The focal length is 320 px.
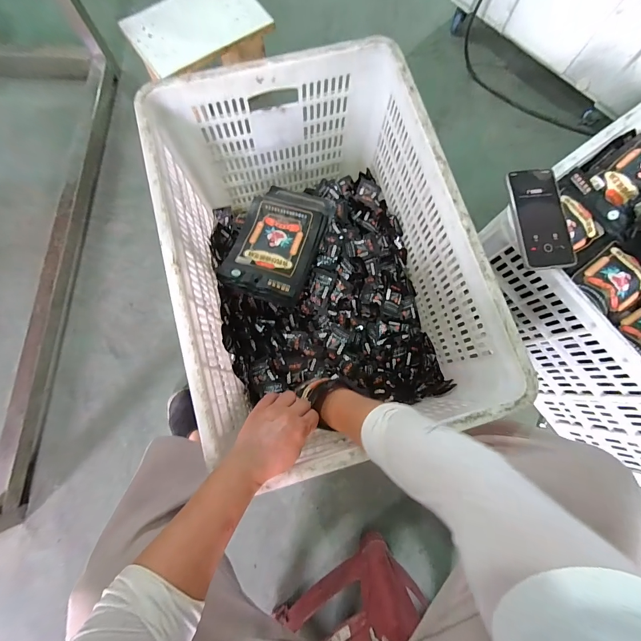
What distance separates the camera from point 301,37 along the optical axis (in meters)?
1.068

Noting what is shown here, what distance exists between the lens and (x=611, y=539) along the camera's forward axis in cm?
29.7

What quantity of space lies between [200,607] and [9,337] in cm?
81.1

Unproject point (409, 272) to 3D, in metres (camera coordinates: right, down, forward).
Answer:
(0.184, -0.099, 0.661)

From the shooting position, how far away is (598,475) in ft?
1.034

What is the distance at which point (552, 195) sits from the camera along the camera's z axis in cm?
49.6

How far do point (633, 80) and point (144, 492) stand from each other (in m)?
1.356

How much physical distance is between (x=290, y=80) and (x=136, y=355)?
653 millimetres

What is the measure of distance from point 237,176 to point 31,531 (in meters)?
0.886

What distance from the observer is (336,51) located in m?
0.525

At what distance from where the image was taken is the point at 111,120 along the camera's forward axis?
35.99 inches

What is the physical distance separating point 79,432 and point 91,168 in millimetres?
661

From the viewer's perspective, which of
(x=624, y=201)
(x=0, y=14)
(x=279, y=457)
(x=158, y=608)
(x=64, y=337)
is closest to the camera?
(x=158, y=608)

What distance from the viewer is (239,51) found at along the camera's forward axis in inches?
30.77

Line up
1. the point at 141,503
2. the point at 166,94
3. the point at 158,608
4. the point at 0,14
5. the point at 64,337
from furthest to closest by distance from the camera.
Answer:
the point at 0,14 > the point at 64,337 > the point at 166,94 > the point at 141,503 > the point at 158,608

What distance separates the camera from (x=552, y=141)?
0.899 metres

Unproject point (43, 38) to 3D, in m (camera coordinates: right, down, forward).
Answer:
(-0.895, -0.912, 1.033)

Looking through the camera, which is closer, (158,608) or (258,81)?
(158,608)

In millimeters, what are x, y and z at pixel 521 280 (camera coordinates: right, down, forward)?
(353, -70, 562)

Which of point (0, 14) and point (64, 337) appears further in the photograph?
point (0, 14)

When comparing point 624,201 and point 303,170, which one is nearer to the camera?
point 624,201

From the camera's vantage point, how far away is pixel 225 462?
0.342 metres

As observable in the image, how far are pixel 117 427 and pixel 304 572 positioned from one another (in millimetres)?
509
